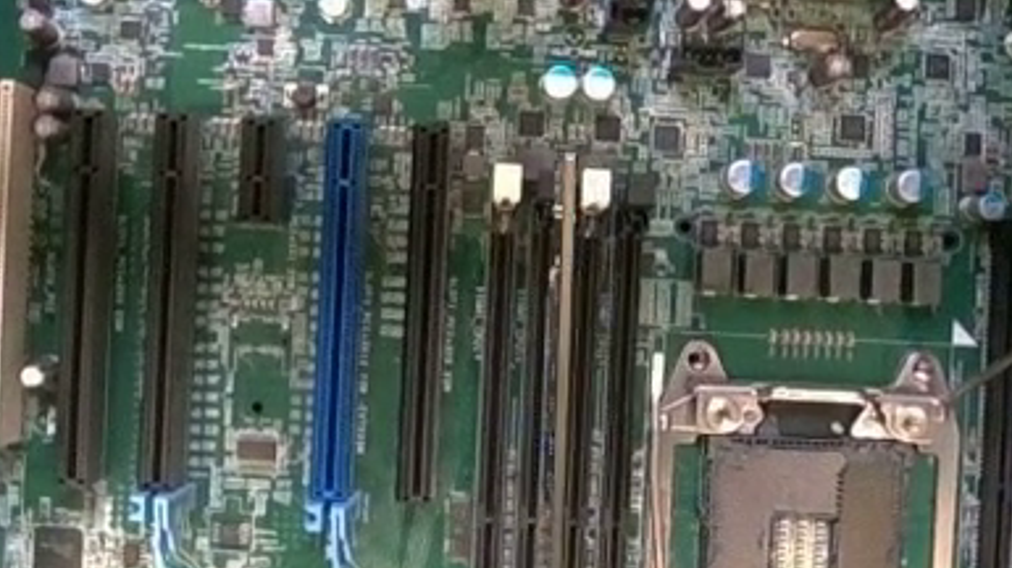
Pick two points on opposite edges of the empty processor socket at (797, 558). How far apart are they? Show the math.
Physical span: about 4.8 cm
Edges: (706, 555), (900, 562)
Apparent span = sqrt((900 - 706)^2 + (562 - 555)^2) = 194 px
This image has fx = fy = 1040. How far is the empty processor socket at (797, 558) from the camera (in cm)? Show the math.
Distance from the camera = focal length * physical span / apparent span = 1040 * 4.8 / 194 = 25.7 cm
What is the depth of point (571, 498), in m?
0.25
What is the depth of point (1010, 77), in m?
0.26
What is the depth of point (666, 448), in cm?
25.4
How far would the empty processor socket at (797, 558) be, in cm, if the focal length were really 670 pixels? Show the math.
Distance from the camera = focal length * physical span / apparent span = 670 * 4.8 / 194 = 16.6 cm
